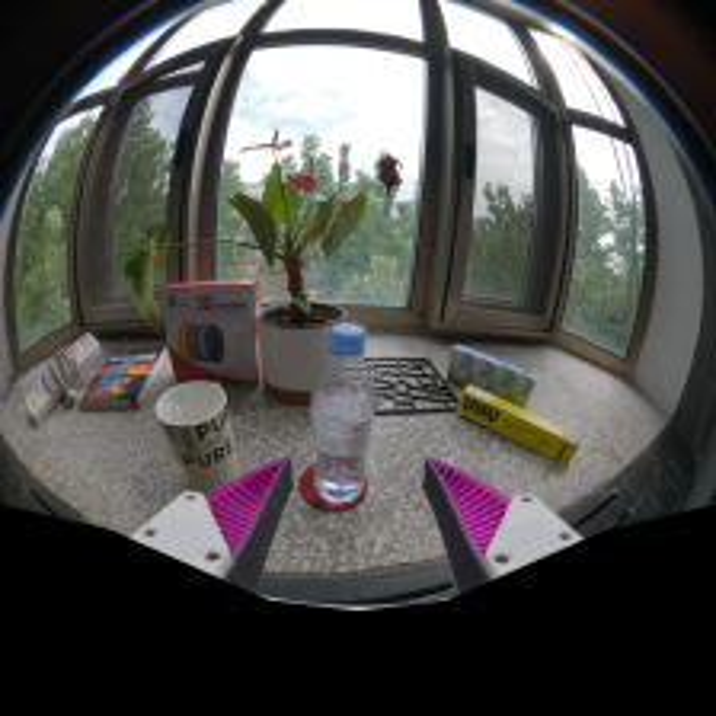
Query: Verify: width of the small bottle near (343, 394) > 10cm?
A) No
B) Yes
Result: A
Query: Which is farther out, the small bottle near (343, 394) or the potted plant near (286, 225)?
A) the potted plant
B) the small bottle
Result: A
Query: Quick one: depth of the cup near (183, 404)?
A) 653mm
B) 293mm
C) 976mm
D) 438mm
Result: B
